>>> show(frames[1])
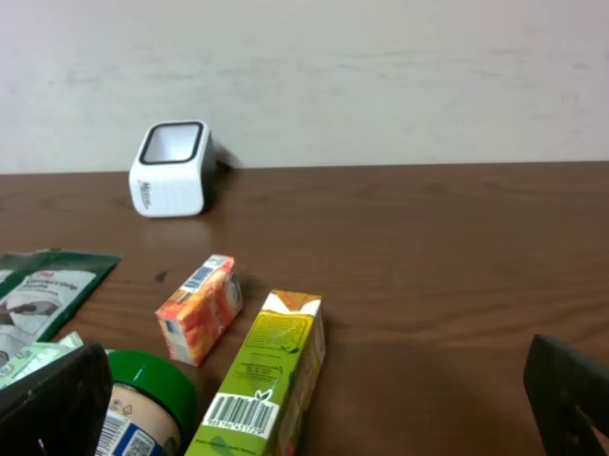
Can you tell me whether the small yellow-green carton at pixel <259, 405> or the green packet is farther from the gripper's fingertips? The green packet
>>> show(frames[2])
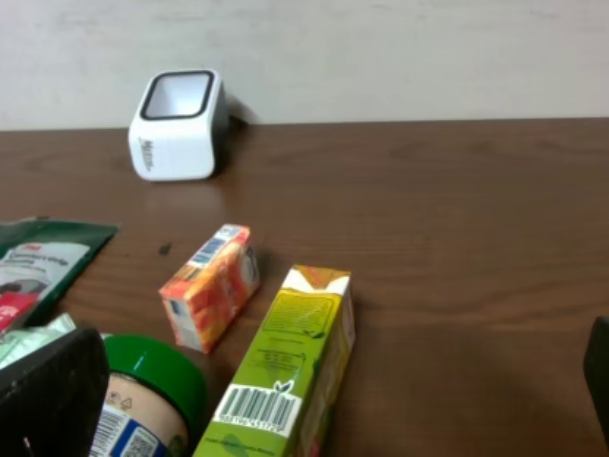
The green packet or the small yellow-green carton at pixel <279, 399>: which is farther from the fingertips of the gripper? The green packet
